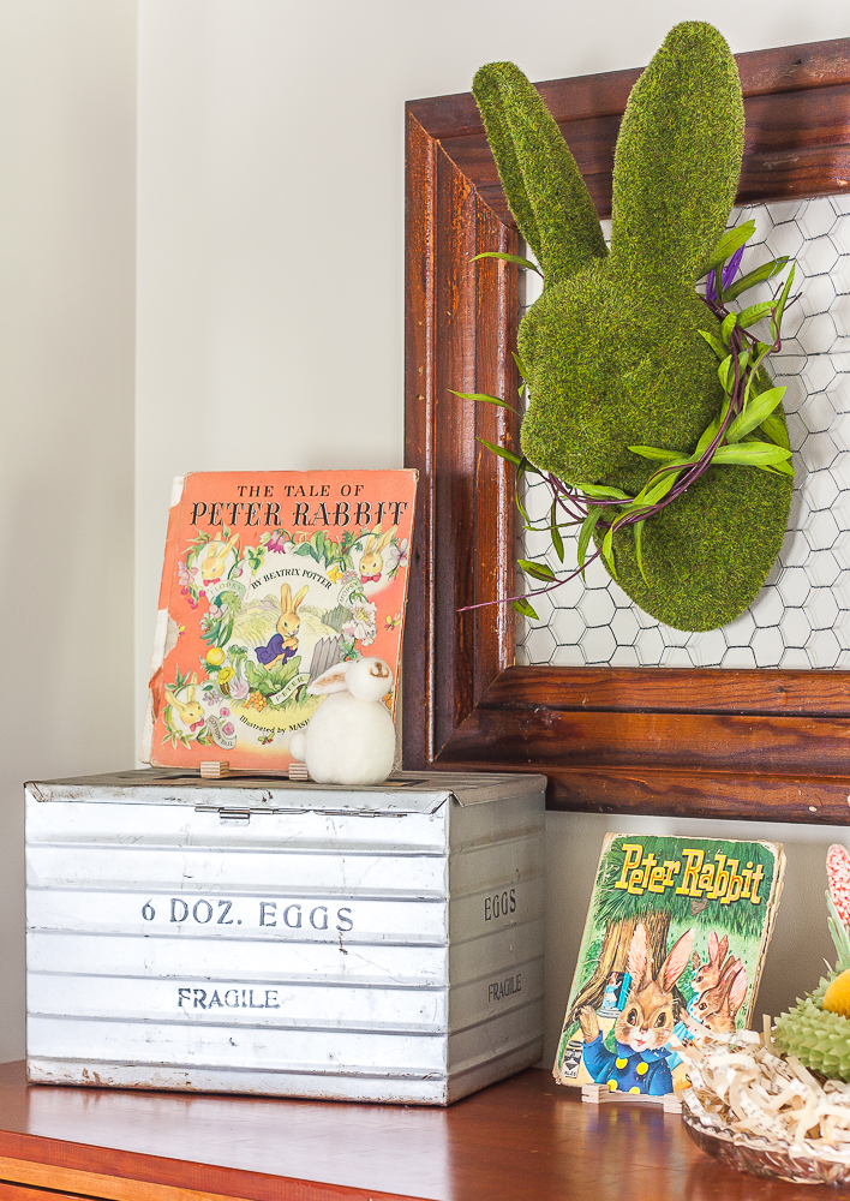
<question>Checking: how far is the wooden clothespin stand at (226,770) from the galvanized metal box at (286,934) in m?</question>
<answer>0.16m.</answer>
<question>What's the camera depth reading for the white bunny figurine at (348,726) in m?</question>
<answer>1.37m.</answer>
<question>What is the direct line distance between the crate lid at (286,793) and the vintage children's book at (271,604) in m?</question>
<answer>0.22m.</answer>
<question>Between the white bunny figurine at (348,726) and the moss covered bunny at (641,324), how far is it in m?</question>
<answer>0.34m.</answer>
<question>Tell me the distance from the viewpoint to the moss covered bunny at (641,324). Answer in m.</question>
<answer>1.33m.</answer>
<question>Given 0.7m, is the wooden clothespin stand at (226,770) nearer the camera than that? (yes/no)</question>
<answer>No.</answer>
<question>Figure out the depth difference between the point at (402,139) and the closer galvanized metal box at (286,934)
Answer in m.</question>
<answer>0.25m.</answer>
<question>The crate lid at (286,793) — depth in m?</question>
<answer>1.34m.</answer>
